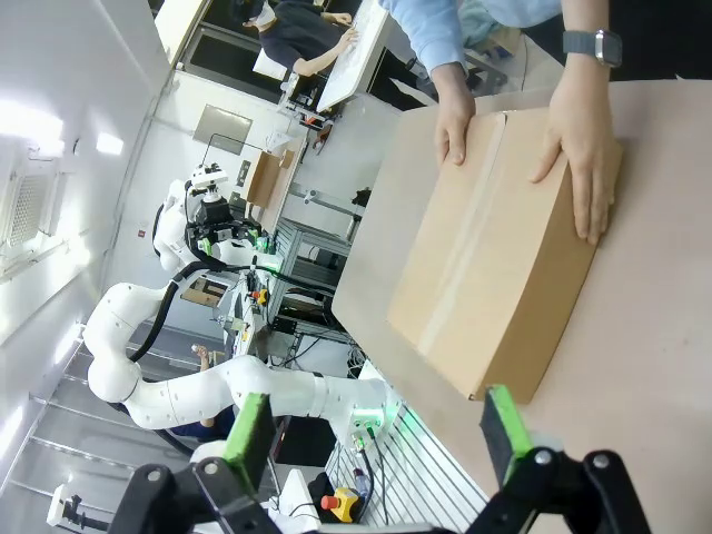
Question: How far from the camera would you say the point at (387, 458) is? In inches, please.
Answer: 35.7 in.

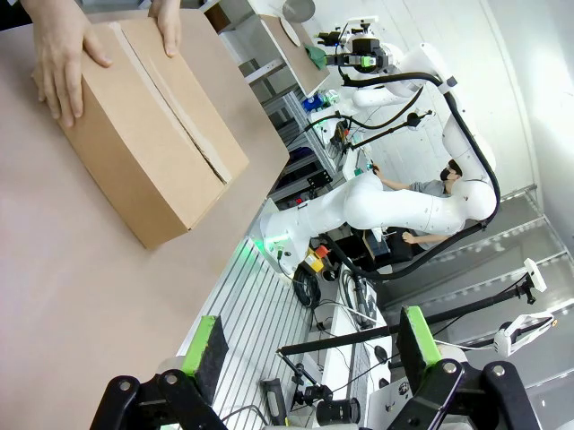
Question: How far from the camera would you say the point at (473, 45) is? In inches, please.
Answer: 101.4 in.

